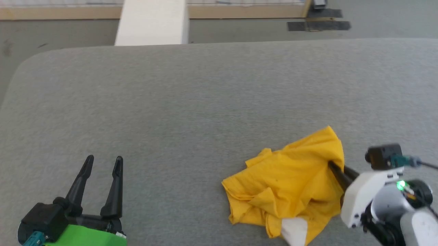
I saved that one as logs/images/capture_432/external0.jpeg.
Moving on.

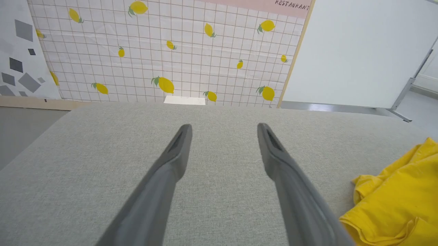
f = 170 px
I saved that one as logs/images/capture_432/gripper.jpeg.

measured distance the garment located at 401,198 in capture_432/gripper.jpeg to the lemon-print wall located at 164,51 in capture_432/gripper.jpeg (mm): 897
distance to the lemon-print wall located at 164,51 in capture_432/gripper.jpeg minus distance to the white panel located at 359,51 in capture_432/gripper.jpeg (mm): -276
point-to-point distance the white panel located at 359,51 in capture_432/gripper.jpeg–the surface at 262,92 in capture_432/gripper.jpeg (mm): 761
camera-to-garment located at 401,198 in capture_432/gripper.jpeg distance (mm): 190
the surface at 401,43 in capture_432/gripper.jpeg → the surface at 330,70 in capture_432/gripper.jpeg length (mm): 529
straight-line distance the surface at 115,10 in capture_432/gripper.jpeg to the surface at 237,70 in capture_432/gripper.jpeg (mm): 621
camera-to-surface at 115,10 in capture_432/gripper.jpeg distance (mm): 699
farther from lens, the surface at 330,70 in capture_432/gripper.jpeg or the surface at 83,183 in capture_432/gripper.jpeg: surface at 330,70 in capture_432/gripper.jpeg
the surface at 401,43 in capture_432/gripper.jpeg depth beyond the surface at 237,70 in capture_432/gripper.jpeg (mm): 178
